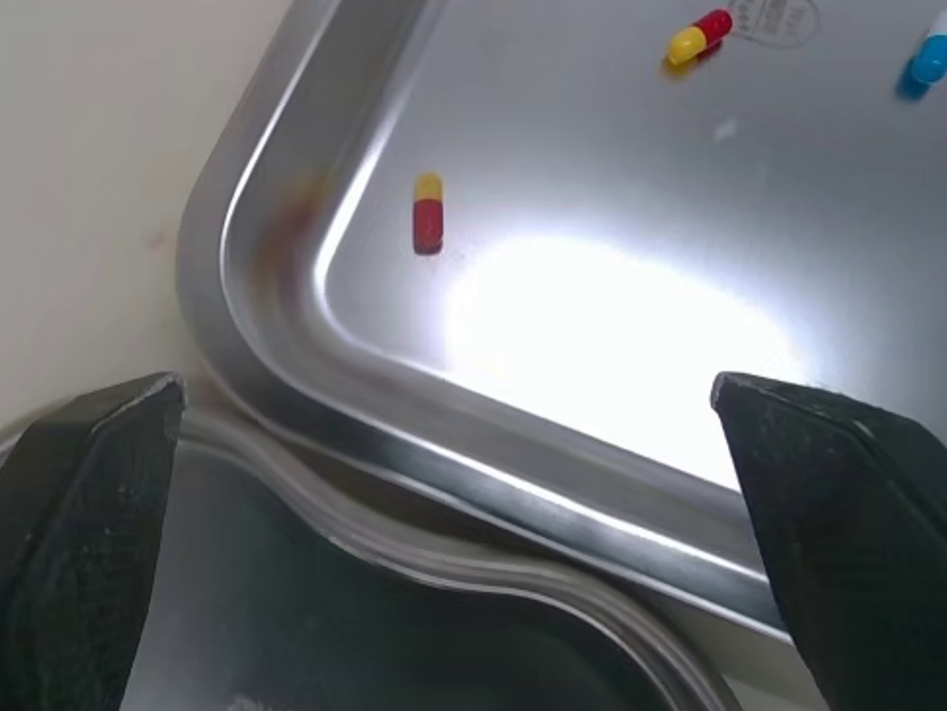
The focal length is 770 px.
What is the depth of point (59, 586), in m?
0.063
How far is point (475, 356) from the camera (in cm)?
18.8
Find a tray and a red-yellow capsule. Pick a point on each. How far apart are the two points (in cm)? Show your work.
Tray: pixel (762, 211), depth ≈ 19.2 cm
Red-yellow capsule: pixel (428, 188), depth ≈ 20.0 cm
Offset across the image ≈ 8.3 cm
Depth offset = 20.0 − 19.2 = 0.8 cm
Total distance = √(offset across the image² + depth offset²) = √(8.3² + 0.8²) = 8.3 cm
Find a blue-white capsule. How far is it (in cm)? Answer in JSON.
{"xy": [940, 45], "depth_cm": 19.6}
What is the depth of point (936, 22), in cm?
20.4
